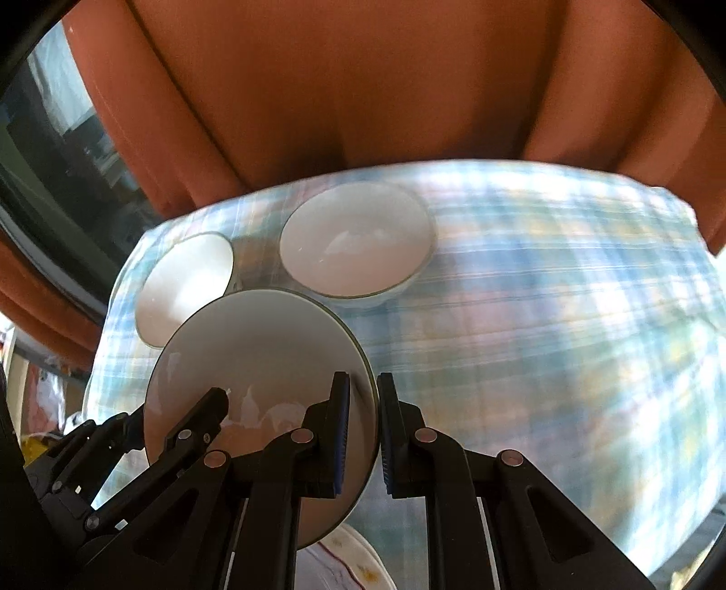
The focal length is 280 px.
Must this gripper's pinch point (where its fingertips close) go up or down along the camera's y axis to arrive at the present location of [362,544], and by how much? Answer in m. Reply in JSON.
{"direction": "down", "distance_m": 0.112}

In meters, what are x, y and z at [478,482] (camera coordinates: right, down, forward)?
(0.032, 0.047, 0.062)

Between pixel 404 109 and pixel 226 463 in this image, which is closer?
pixel 226 463

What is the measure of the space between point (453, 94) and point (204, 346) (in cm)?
36.8

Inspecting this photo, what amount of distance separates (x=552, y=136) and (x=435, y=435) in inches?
16.68

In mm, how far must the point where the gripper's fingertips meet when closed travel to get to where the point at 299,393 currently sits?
33

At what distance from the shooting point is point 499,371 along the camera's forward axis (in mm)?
211

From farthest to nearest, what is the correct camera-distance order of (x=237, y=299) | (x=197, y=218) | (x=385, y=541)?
(x=197, y=218)
(x=385, y=541)
(x=237, y=299)

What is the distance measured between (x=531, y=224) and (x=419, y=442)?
0.313 meters

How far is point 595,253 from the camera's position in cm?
24.9

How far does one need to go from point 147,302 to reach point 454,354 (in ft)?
0.981

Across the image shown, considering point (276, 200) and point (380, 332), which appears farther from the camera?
point (276, 200)

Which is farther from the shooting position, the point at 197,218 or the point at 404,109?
the point at 197,218

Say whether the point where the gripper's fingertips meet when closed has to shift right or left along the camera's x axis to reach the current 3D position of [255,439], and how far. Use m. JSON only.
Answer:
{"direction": "left", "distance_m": 0.059}

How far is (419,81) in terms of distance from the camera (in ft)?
0.787

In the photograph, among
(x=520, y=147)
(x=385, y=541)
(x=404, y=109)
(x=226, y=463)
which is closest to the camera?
(x=226, y=463)

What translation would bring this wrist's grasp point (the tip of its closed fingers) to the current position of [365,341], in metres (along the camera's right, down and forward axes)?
(0.003, -0.010, 0.112)

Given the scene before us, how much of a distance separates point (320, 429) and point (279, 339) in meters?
0.063

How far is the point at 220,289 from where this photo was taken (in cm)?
25.9

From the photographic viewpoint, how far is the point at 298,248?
0.228 meters

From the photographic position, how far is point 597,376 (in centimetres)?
18.8

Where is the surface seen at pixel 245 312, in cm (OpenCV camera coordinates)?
(-5.7, 0.1, 12.9)

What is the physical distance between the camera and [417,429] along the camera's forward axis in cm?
7.8

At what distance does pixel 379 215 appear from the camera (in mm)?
244

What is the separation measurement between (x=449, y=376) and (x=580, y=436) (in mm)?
139

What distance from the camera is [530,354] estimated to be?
21.3cm

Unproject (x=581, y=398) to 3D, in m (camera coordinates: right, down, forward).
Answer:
(0.197, 0.078, 0.184)
